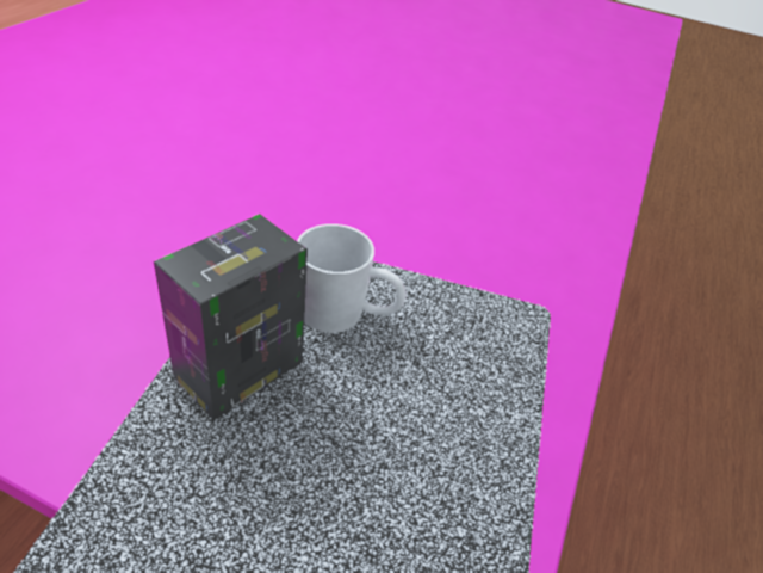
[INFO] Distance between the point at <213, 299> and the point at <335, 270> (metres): 0.236 m
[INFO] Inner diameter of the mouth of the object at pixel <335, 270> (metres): 0.075 m
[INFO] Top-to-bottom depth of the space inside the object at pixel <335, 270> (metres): 0.080 m
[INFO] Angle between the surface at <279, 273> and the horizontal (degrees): 90°
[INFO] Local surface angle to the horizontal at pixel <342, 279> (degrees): 90°
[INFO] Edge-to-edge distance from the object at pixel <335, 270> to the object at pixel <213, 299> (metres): 0.033 m
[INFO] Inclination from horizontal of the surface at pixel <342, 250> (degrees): 89°
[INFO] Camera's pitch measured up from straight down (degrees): 48°
